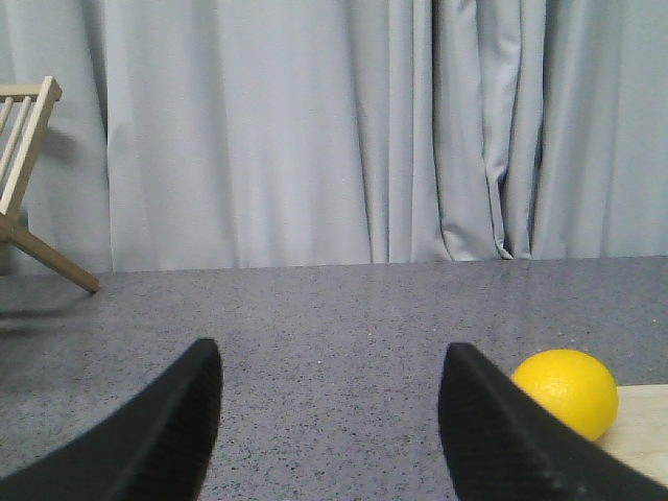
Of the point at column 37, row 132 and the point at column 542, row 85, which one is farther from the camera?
point at column 542, row 85
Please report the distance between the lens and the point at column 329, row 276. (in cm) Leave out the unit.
71.3
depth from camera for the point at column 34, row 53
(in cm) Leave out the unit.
64.8
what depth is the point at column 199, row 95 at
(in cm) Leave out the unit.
67.1
